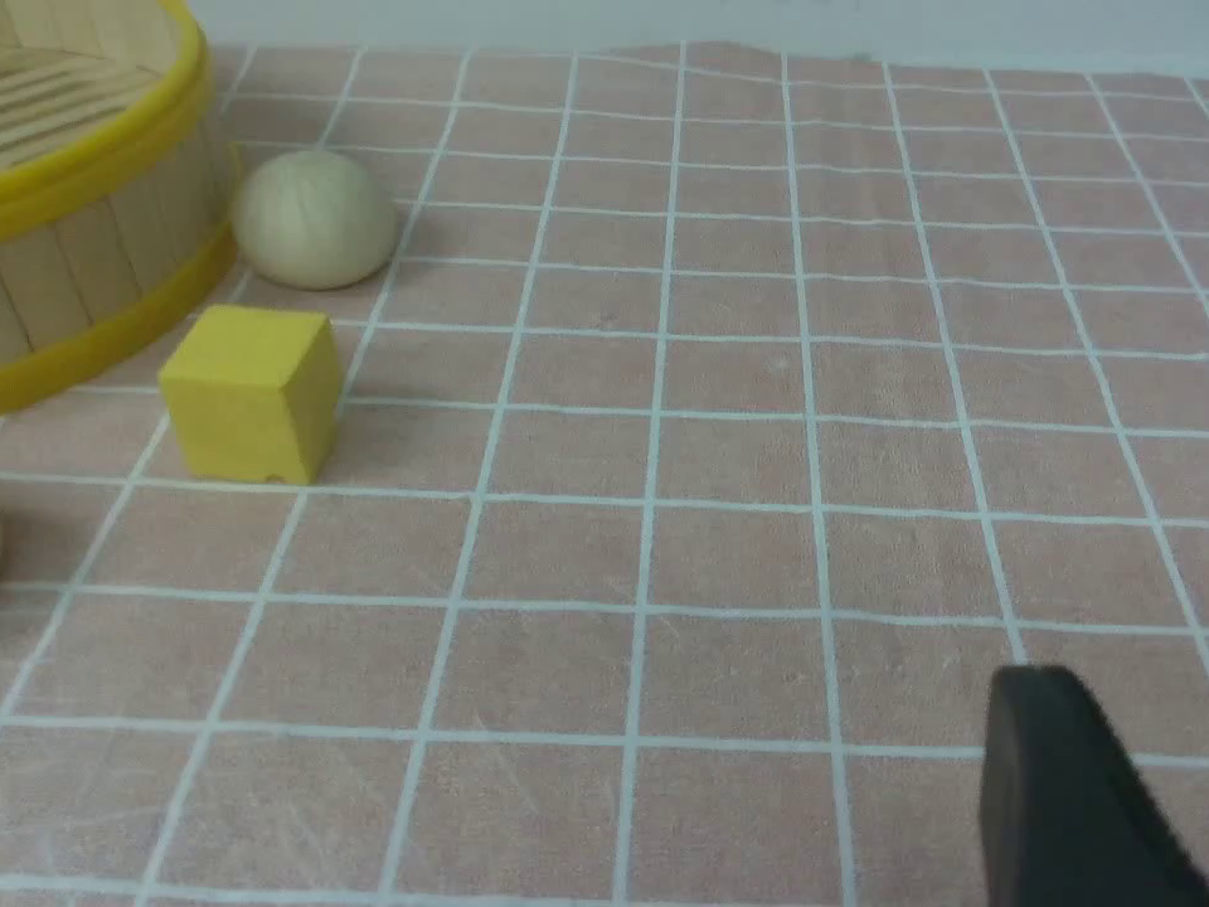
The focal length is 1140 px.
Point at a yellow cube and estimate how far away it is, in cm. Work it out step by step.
Location: (252, 376)
Endpoints: (162, 387), (336, 402)
Span in pixels = √((336 - 162)² + (402 - 387)²) = 175 px
True span ≈ 4.7 cm
Depth = focal length × true span / span in pixels = 1140 × 4.7 / 175 = 30.6 cm
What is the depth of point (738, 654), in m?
0.287
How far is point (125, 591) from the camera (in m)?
0.299
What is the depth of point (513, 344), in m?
0.383
